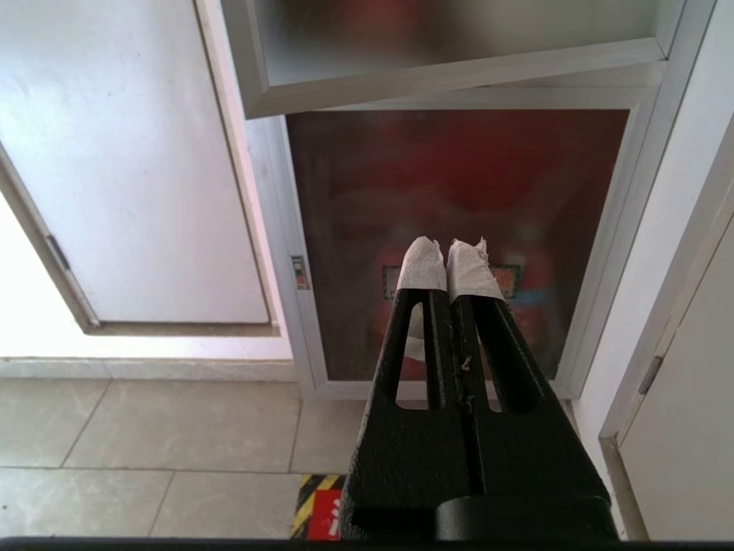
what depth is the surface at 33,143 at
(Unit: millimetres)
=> About 1138 mm from the camera.
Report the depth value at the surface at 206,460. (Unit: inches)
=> Around 53.1 in.
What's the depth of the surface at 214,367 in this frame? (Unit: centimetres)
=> Roughly 152.5 cm from the viewpoint.
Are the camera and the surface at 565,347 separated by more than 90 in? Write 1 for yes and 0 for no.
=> 0
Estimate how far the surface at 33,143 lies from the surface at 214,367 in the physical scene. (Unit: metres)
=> Approximately 0.738 m.
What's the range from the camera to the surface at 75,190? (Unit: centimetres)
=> It's roughly 120.8 cm from the lens.
